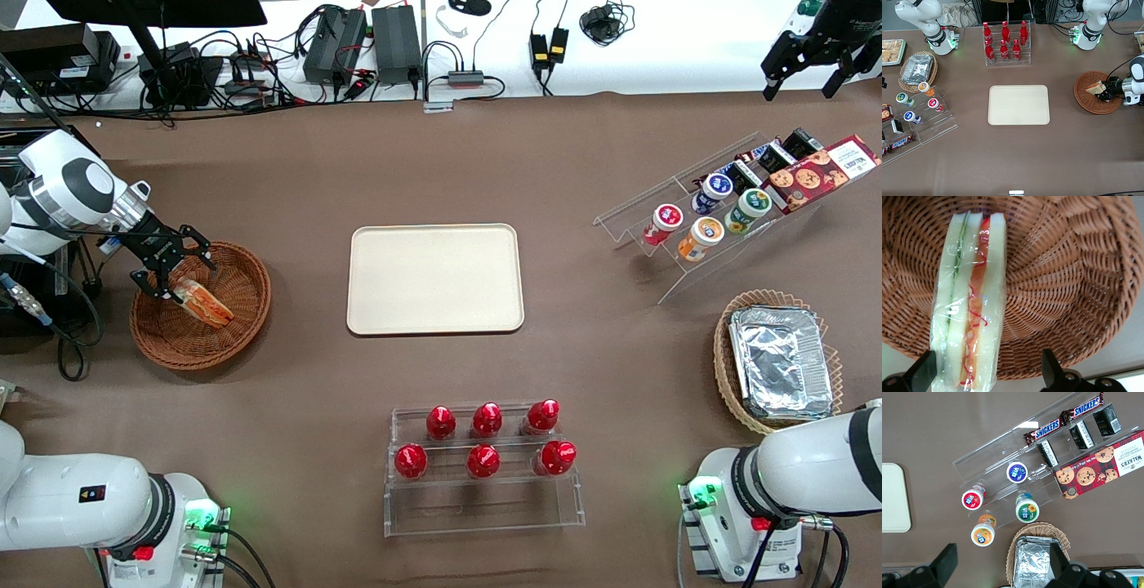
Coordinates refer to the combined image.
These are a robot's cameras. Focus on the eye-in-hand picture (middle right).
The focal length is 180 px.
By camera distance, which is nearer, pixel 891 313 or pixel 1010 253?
pixel 1010 253

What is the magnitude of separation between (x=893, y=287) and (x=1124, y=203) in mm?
244

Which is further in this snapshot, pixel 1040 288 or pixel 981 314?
pixel 1040 288

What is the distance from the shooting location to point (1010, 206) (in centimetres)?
15.7

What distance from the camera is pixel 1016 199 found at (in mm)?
154

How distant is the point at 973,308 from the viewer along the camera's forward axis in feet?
0.45

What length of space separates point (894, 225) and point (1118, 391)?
224 millimetres

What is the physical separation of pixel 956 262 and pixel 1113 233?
12.0cm

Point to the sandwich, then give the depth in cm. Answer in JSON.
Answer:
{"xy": [968, 307], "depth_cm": 13.6}

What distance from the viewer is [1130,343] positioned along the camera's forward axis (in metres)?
0.29

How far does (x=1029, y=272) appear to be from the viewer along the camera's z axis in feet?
0.63

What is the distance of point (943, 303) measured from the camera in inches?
5.40

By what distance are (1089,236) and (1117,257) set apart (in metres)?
0.03

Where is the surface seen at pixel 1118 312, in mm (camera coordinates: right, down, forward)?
(99, 17, 169)

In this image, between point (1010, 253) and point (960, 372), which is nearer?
point (960, 372)

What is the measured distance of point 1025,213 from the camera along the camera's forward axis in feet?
0.53

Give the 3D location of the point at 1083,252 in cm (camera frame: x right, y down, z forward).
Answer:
(7.0, -4.2, 18.0)

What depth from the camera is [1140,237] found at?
0.422 ft
